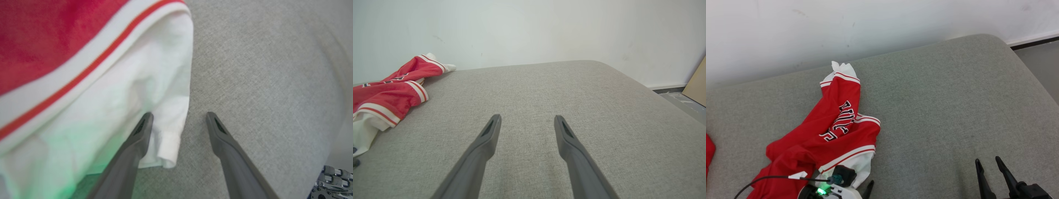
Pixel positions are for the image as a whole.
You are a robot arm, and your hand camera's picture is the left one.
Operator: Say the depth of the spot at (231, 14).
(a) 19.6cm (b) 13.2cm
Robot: (b) 13.2cm
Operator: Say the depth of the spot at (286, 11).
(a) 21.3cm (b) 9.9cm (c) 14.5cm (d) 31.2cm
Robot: (c) 14.5cm
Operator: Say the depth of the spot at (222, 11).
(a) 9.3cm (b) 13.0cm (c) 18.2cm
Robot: (b) 13.0cm
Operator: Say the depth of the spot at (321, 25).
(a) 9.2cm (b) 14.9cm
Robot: (b) 14.9cm
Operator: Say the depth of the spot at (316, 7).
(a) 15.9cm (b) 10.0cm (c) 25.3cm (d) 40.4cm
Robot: (a) 15.9cm
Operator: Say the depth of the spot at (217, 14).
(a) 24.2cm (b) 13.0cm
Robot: (b) 13.0cm
